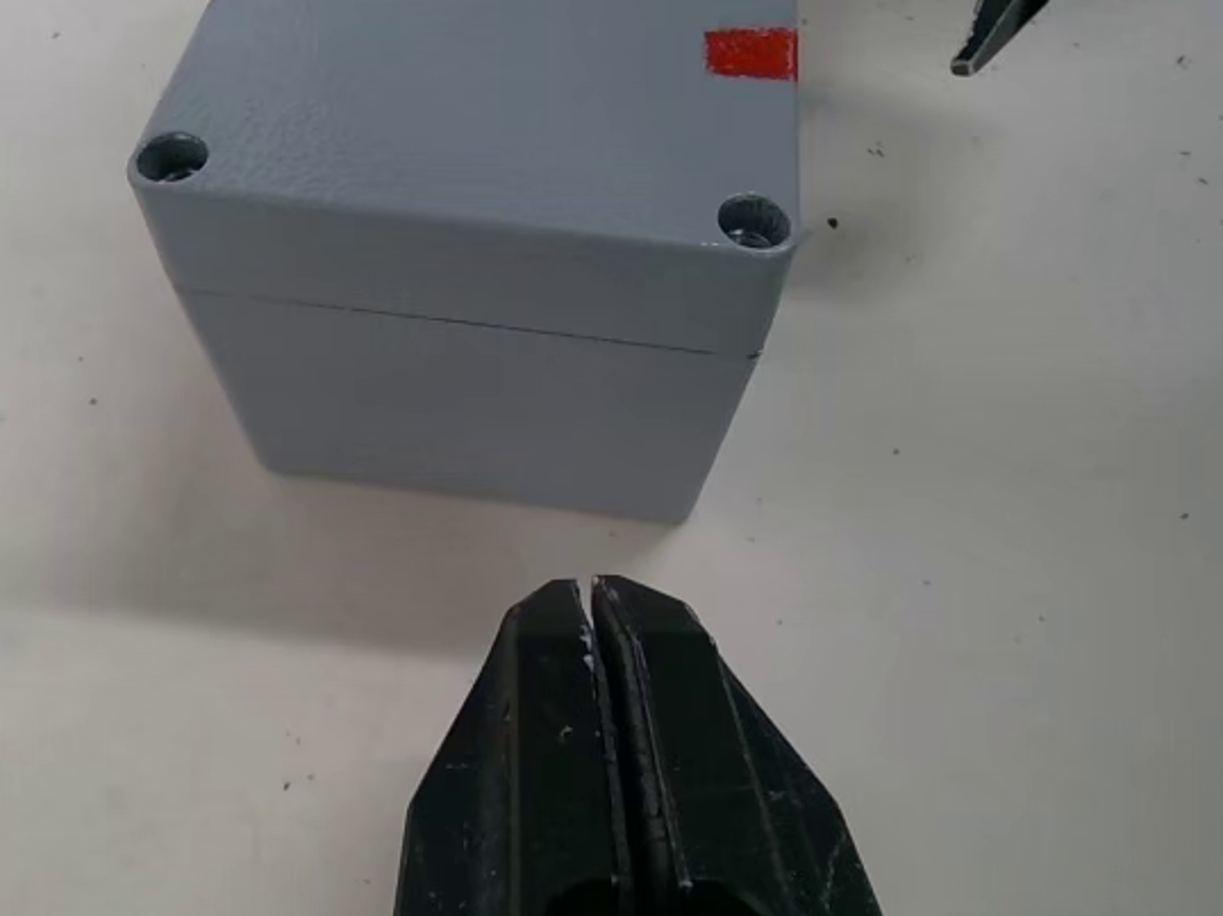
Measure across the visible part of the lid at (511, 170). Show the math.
Actual size ≈ 6.9 cm
Opposite edges: (132, 170), (796, 170)
Apparent size = 796 - 132 = 664 px
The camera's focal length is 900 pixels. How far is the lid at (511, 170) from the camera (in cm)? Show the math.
Distance from the camera = focal length * actual size / apparent size = 900 * 6.9 / 664 = 9.4 cm
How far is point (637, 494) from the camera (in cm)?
13.2
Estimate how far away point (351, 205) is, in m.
0.09
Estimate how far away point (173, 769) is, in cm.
12.0
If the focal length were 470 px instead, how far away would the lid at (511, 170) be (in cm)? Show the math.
Distance from the camera = focal length * actual size / apparent size = 470 * 6.9 / 664 = 4.9 cm
